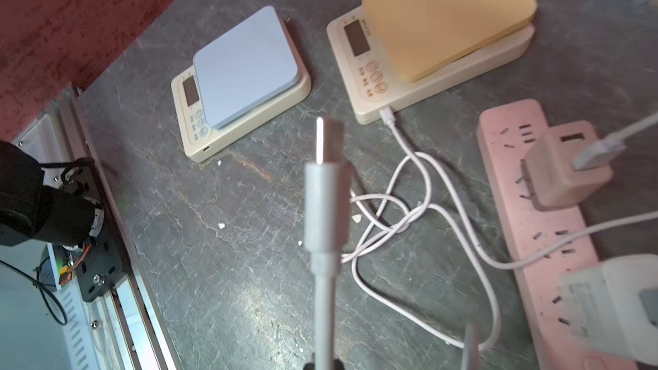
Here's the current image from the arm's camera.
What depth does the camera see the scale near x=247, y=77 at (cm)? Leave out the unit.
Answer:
33.4
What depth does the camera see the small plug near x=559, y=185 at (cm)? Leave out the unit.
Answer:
17.4
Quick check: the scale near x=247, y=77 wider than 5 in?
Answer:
yes
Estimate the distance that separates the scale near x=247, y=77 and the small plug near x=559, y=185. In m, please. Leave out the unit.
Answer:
0.316
